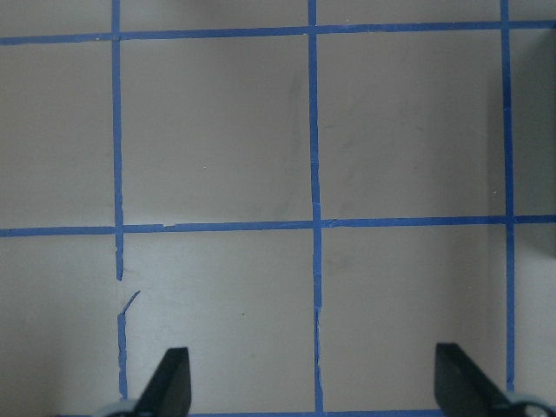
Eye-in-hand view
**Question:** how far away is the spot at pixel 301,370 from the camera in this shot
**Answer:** 19.8 inches

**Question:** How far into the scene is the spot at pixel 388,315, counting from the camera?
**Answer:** 19.8 inches

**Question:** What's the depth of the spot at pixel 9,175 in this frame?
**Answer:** 19.7 inches

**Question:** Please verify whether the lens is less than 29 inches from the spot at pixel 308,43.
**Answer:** yes

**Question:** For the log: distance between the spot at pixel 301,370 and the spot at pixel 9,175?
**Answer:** 17.4 inches

